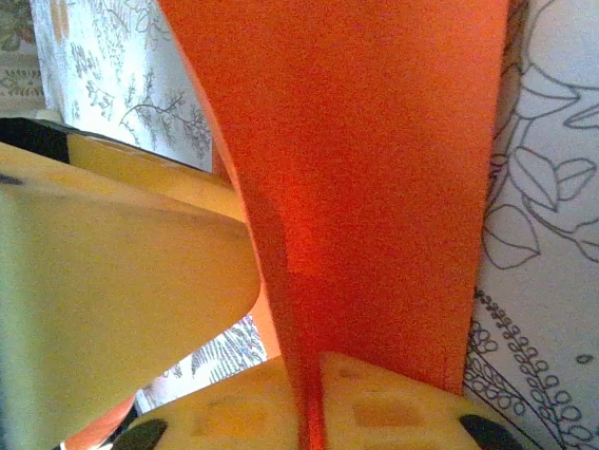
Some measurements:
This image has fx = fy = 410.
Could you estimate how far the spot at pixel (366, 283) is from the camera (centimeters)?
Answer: It's 8.1 centimeters away.
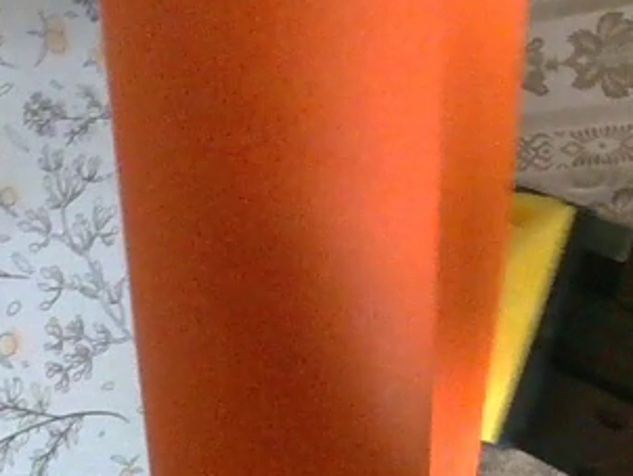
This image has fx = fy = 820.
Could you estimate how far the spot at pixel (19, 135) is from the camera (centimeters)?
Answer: It's 30.9 centimeters away.
